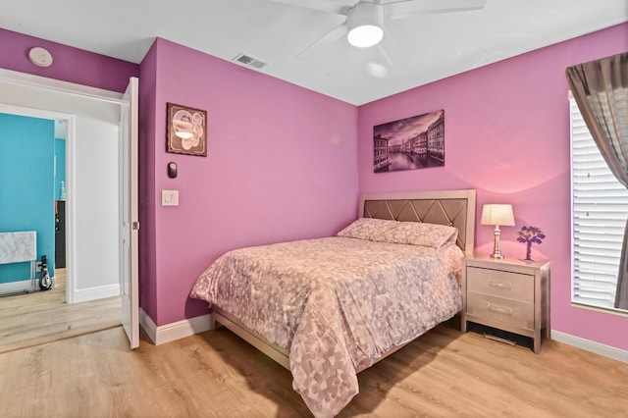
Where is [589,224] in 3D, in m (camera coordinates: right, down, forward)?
(2.22, 0.12, 2.38)

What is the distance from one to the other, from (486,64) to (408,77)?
0.73m

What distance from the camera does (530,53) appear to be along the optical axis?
8.68 feet

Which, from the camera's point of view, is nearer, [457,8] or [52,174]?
[457,8]

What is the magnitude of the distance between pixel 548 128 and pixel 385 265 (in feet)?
6.37

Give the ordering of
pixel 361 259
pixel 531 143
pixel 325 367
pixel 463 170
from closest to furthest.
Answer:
pixel 325 367 < pixel 361 259 < pixel 531 143 < pixel 463 170

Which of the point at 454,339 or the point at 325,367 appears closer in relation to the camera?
the point at 325,367

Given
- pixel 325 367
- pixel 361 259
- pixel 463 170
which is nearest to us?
pixel 325 367

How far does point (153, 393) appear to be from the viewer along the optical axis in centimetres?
179

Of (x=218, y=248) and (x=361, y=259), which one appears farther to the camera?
(x=218, y=248)

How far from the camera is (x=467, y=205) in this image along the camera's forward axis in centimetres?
303

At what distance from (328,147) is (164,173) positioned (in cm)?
203

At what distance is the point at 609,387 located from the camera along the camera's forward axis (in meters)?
1.85

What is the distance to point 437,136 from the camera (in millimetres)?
3326

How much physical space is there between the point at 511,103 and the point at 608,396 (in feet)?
7.67

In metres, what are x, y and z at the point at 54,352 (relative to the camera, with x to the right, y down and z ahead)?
(-2.00, 1.11, 2.28)

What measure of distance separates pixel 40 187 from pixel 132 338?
127 inches

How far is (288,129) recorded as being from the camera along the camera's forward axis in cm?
338

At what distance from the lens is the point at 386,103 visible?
3836 millimetres

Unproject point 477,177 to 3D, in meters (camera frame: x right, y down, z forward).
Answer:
(1.67, -0.33, 3.02)

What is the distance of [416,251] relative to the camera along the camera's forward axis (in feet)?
8.26

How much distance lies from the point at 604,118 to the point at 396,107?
77.2 inches

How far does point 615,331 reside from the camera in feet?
7.25
